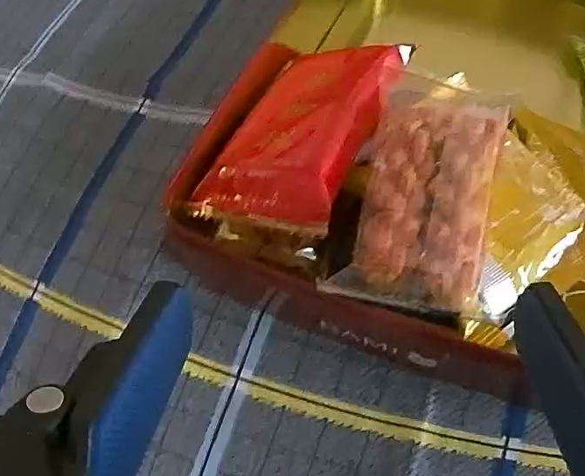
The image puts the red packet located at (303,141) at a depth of 19.2 cm.
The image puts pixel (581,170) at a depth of 20.1 cm.
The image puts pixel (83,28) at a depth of 30.5 cm.
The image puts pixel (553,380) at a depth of 8.6 cm.
